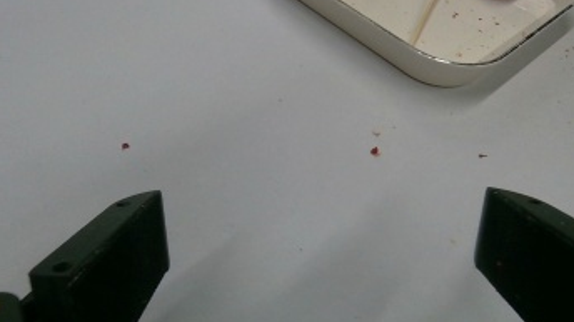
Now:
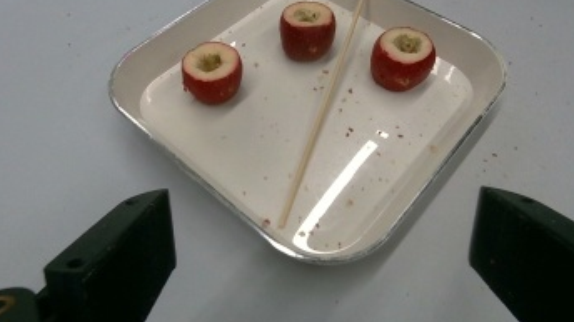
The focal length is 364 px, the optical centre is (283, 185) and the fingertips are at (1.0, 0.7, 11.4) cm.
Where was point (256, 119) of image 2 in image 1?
out of view
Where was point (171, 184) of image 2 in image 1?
[322, 41]
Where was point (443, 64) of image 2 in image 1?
out of view
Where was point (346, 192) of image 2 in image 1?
[453, 49]
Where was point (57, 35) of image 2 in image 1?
out of view
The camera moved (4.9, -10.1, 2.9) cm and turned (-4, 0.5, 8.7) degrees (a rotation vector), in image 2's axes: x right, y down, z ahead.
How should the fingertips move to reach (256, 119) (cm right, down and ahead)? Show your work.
In image 1: out of view, so can't triangulate
Estimated depth ≈ 17.6 cm
Right of the camera = (x - centre x) * depth / focal length = (256 - 283) * 17.6 / 364 = -1.3 cm
Down from the camera = (y - centre y) * depth / focal length = (119 - 185) * 17.6 / 364 = -3.2 cm
Offset = (right, down, depth) - fingertips = (-1.3, -3.2, 17.6) - (1.0, 0.7, 11.4) = (-2.3, -3.9, 6.2) cm
Between the fingers? no
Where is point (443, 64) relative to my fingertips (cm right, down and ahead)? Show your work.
In image 1: out of view, so can't triangulate
Estimated depth ≈ 19.4 cm
Right of the camera = (x - centre x) * depth / focal length = (443 - 283) * 19.4 / 364 = 8.5 cm
Down from the camera = (y - centre y) * depth / focal length = (64 - 185) * 19.4 / 364 = -6.4 cm
Offset = (right, down, depth) - fingertips = (8.5, -6.4, 19.4) - (1.0, 0.7, 11.4) = (7.5, -7.1, 8.0) cm
Between the fingers? no
